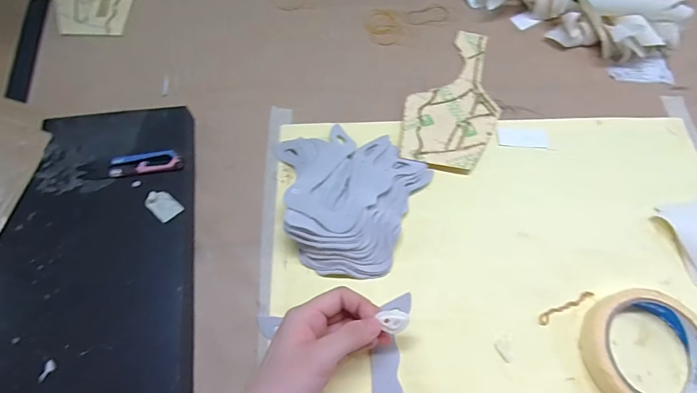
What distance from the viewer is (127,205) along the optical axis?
35.7cm

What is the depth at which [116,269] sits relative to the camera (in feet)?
1.092

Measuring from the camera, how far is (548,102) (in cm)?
44.0

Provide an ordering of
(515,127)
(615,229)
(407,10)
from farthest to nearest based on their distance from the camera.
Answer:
(407,10) → (515,127) → (615,229)

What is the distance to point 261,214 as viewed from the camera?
1.260ft

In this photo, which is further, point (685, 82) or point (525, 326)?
point (685, 82)

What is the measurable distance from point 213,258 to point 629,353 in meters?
0.369

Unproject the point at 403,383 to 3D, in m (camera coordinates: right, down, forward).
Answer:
(0.045, 0.152, 0.321)

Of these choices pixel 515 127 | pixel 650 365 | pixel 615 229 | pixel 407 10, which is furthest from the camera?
pixel 407 10

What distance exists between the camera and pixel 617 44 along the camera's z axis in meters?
0.447

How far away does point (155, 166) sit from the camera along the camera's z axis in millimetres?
368

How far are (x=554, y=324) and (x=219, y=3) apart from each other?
521 millimetres

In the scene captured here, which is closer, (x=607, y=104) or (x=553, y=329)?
(x=553, y=329)

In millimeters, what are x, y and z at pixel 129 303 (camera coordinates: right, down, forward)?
(-177, 86, 319)

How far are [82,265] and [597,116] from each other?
0.527 m

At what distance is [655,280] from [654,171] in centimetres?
11.2

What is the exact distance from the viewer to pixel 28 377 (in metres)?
0.296

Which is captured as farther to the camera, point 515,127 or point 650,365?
point 515,127

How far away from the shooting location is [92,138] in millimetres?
385

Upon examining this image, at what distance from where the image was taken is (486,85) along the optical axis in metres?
0.448

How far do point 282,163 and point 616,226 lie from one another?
1.084 feet

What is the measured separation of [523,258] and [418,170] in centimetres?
12.7

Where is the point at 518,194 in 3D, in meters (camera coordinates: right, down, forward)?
(0.168, -0.002, 0.391)
